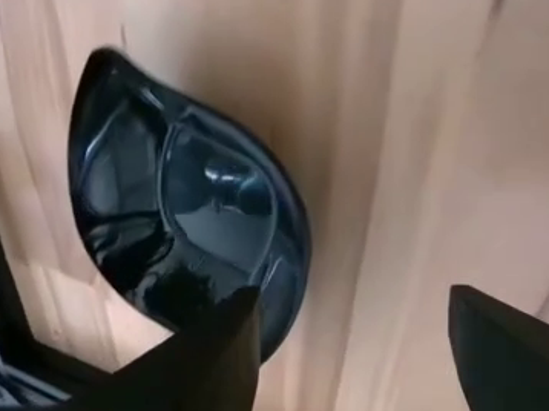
Input: What's the left-right separation from the fingertips to the teardrop plate seen at (187, 197)? Tell me briefly.
Output: Something like 5 centimetres left.
Input: Approach-axis distance from fingertips to the teardrop plate seen at (187, 197), please. Tell me briefly.
Output: The teardrop plate seen at (187, 197) is 5 centimetres ahead.
